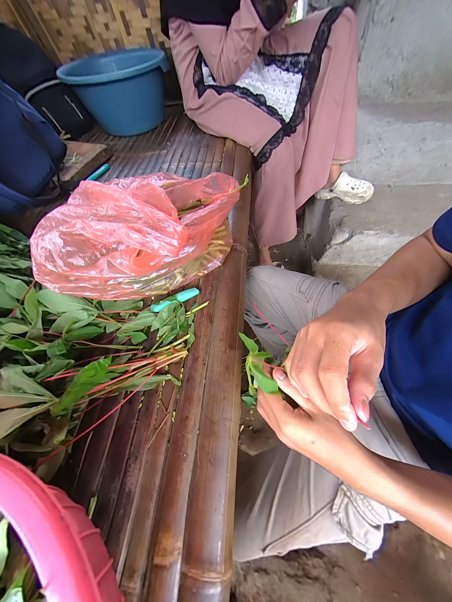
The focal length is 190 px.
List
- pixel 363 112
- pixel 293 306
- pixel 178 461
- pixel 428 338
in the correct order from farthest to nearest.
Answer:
pixel 363 112 > pixel 293 306 > pixel 178 461 > pixel 428 338

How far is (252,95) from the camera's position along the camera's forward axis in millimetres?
600

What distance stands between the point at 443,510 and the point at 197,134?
1.039m

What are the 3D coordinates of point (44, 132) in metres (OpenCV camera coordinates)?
(-0.528, -0.493, 0.555)

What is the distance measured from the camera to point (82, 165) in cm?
61.3

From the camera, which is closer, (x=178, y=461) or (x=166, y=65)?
(x=178, y=461)

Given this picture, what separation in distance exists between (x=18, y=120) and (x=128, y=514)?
3.047 ft

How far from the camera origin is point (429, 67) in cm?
72.4

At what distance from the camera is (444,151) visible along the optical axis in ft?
2.503

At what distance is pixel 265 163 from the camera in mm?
639

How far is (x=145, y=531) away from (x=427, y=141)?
4.547 feet

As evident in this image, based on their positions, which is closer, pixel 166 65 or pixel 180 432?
pixel 180 432

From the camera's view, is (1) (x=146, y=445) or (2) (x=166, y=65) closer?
(1) (x=146, y=445)

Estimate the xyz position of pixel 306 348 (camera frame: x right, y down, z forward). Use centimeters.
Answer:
(7.7, 4.5, 18.2)

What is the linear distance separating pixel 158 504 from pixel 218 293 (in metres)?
0.329

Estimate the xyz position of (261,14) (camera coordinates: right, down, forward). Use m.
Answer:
(0.085, -0.694, 0.461)

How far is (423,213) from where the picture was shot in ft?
2.555

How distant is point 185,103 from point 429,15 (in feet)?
2.856

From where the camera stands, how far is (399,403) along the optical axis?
0.276 metres

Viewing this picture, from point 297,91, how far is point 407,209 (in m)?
0.644

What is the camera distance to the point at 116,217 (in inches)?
12.02

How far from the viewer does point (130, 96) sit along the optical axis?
65.8 cm

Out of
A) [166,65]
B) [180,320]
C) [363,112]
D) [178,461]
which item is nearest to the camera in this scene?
[178,461]
